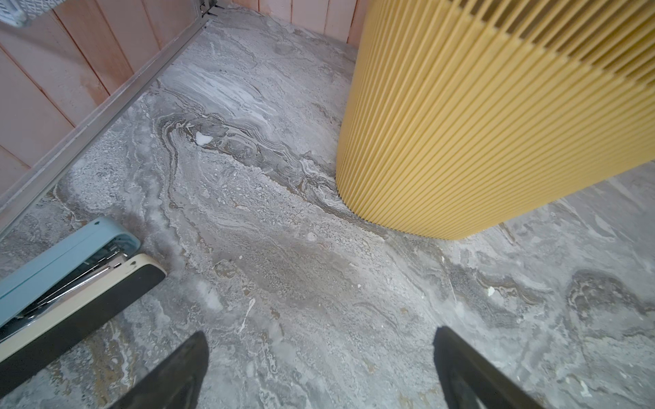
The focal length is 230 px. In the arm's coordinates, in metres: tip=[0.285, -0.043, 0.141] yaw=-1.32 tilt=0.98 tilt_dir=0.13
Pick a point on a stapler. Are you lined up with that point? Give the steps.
Stapler: pixel (70, 269)
Spot straight below the gripper: (293, 346)
Error right in the image ≈ -0.176 m
Error up in the image ≈ 0.050 m
Image right, in the arm's axes = (cos(yaw), sin(yaw)) = (cos(-1.32), sin(-1.32)) = (0.248, -0.969)
Image up, in the arm's axes = (-sin(yaw), cos(yaw)) = (0.969, 0.248)
Move = error right × image right + error up × image up = -0.176 × (0.248, -0.969) + 0.050 × (0.969, 0.248) = (0.005, 0.183) m
New position = tip + move = (0.285, -0.043) + (0.005, 0.183) = (0.290, 0.140) m
Distance to move = √(0.005² + 0.183²) = 0.183 m
Lined up (within 0.02 m)? 0.183 ≥ 0.02, so no
